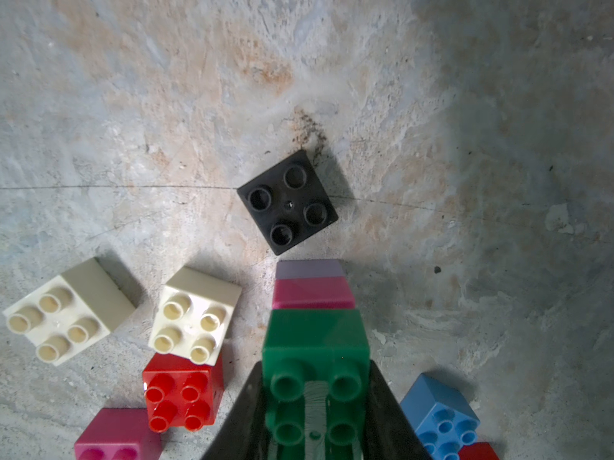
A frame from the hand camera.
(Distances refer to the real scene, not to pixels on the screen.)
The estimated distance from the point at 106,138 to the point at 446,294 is 18.2 centimetres.
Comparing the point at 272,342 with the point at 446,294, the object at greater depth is the point at 446,294.
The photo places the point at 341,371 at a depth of 7.3 centimetres.
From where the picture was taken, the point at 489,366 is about 15.9 centimetres away.
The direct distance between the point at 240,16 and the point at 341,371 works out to 12.6 centimetres.
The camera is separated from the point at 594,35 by 11.2 centimetres.
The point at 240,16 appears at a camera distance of 10.3 centimetres.
